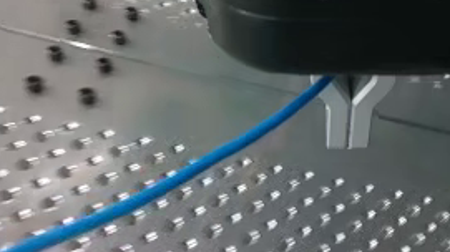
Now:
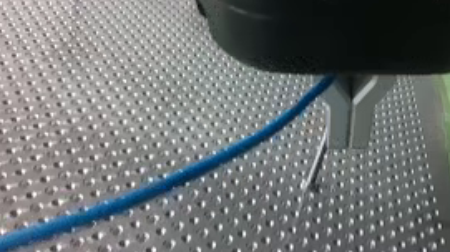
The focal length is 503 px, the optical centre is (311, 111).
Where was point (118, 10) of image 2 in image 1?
out of view
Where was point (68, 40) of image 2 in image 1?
out of view
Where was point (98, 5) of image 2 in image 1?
out of view
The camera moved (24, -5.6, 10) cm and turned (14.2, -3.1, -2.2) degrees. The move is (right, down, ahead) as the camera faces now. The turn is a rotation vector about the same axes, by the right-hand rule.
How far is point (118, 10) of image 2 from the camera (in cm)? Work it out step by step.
In image 1: out of view, so can't triangulate
Estimated depth: about 69.3 cm
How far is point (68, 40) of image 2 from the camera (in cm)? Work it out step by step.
In image 1: out of view, so can't triangulate
Estimated depth: about 58.8 cm
